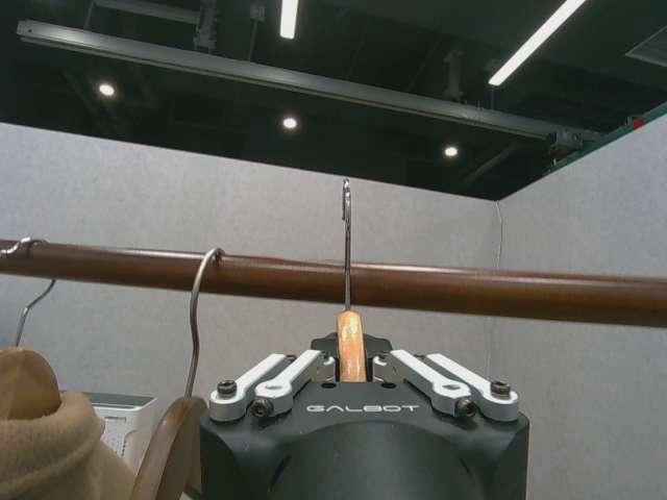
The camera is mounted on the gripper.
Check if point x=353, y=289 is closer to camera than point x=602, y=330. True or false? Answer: True.
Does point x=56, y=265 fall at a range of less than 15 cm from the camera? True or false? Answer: False.
